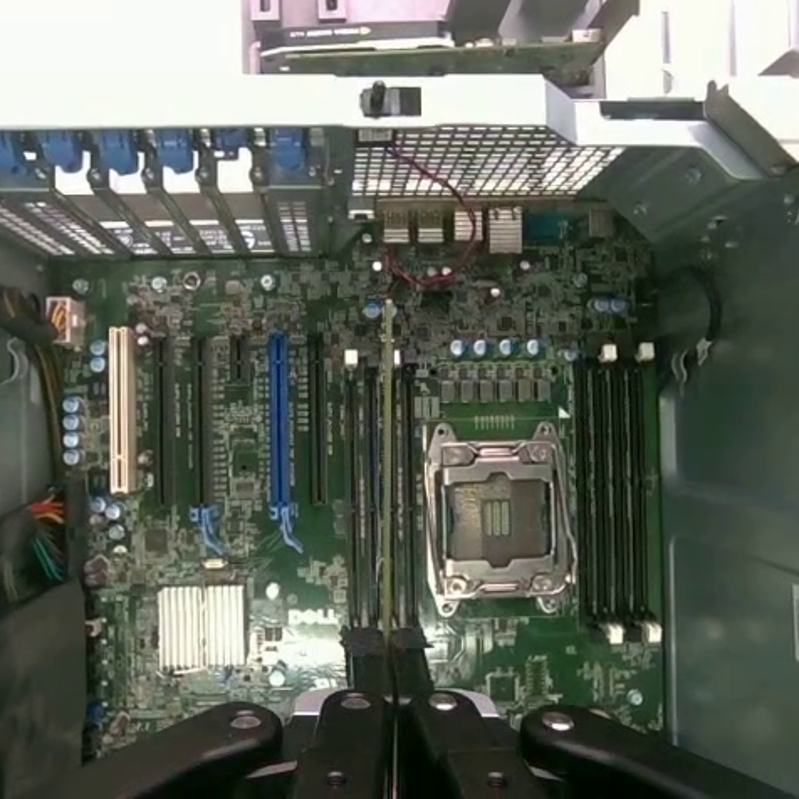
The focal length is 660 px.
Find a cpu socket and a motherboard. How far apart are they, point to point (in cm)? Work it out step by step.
Cpu socket: pixel (501, 543), depth ≈ 35.3 cm
Motherboard: pixel (360, 437), depth ≈ 35.5 cm
Offset across the image ≈ 9.4 cm
Depth offset = 35.5 − 35.3 = 0.2 cm
Total distance = √(offset across the image² + depth offset²) = √(9.4² + 0.2²) = 9.4 cm
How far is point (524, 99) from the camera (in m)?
0.210
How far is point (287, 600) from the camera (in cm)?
35.1
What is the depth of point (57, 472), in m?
0.348
